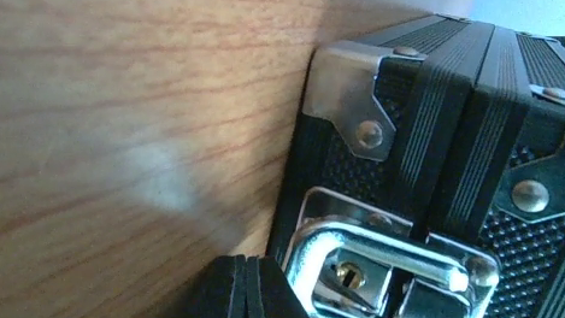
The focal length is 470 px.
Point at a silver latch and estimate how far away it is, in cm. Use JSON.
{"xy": [348, 247], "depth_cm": 9.4}
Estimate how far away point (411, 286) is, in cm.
9.5
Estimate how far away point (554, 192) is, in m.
0.088
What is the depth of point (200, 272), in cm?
8.8
